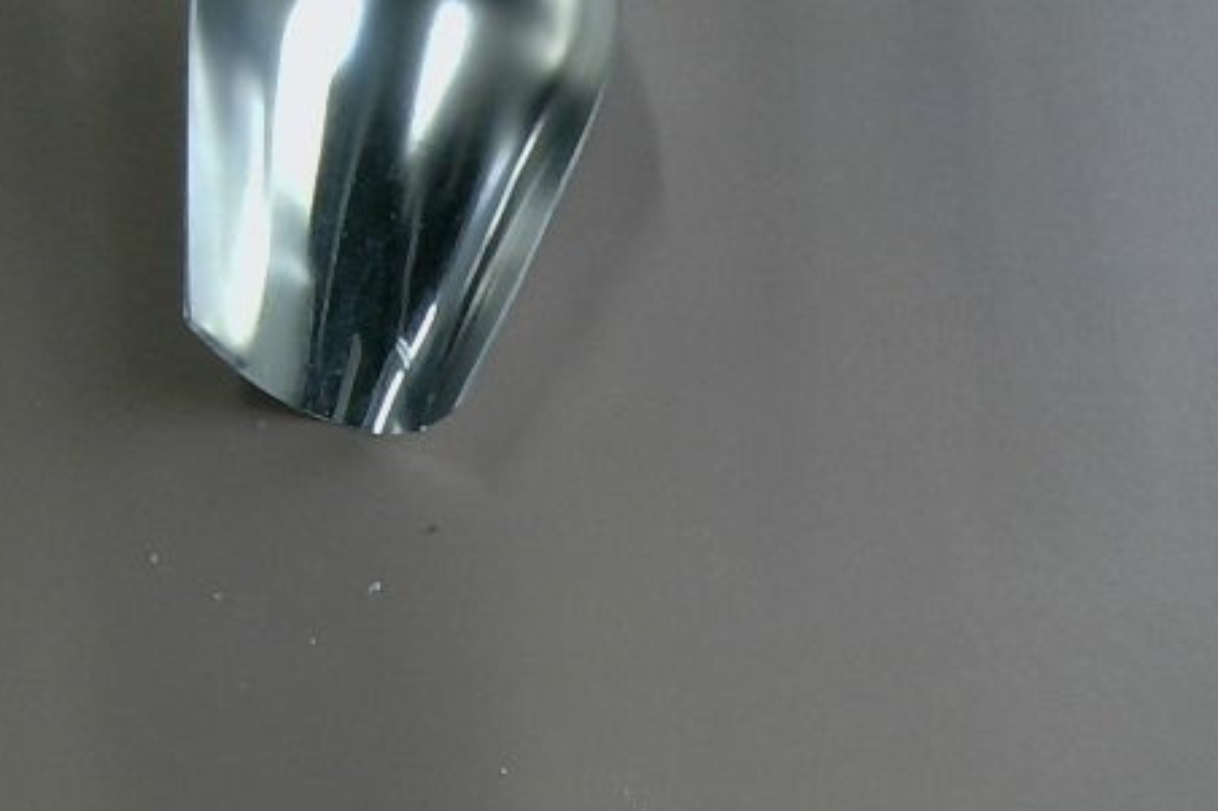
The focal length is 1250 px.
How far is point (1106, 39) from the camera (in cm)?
32.0
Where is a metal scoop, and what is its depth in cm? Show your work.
Location: (394, 157)
Endpoints: (184, 172), (572, 172)
Apparent size = 572 - 184 = 388 px
Actual size: about 8.9 cm
Depth = focal length * actual size / apparent size = 1250 * 8.9 / 388 = 28.7 cm
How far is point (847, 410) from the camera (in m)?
0.319
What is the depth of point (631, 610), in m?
0.318
